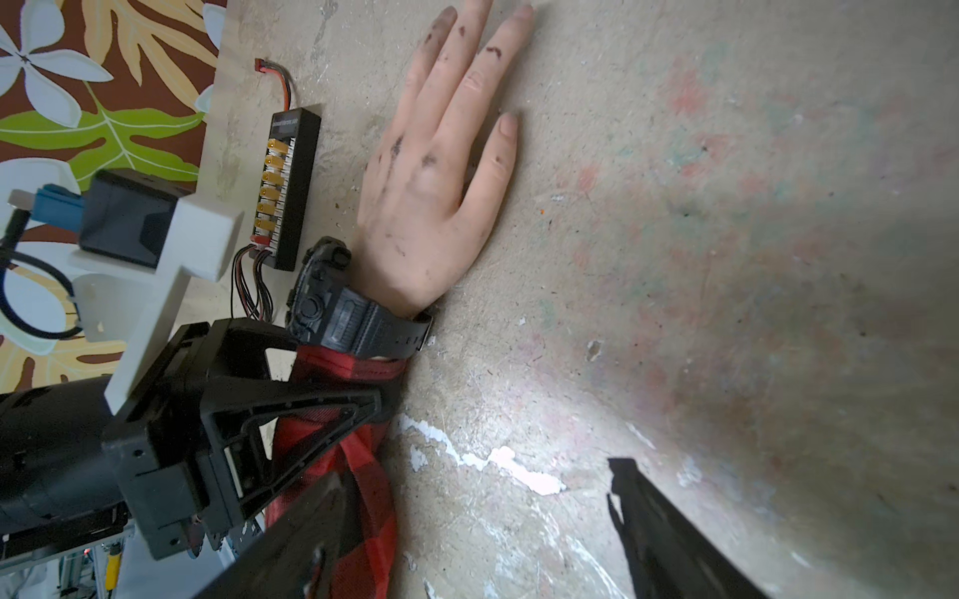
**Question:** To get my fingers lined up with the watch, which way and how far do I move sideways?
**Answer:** 7.1 centimetres to the left to line up with the watch.

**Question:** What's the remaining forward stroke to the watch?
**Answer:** Around 8.1 centimetres forward.

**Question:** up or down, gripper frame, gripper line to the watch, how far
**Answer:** Looks like 0.5 centimetres up.

